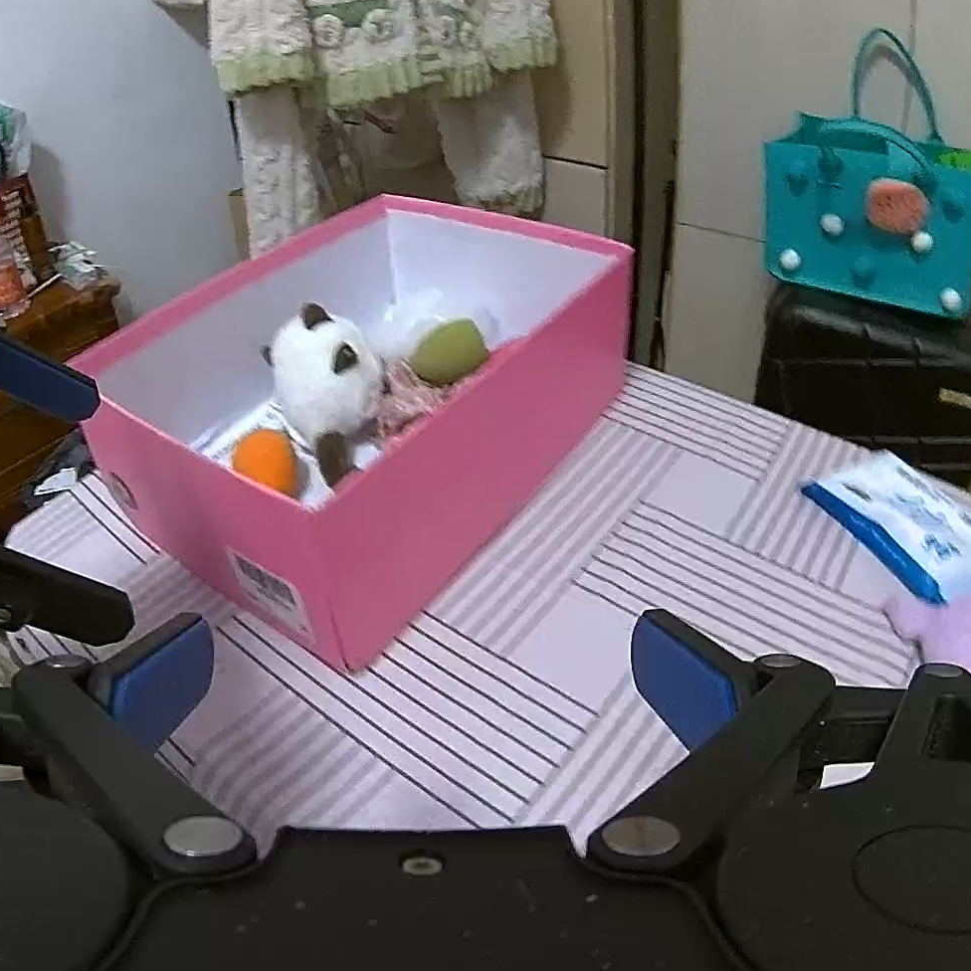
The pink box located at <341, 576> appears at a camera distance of 0.30 metres.
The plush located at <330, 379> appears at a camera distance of 0.44 metres.
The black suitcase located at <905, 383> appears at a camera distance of 0.79 metres.
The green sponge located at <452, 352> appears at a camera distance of 0.46 metres.
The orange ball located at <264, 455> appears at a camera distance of 0.42 metres.
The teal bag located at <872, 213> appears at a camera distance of 0.74 metres.
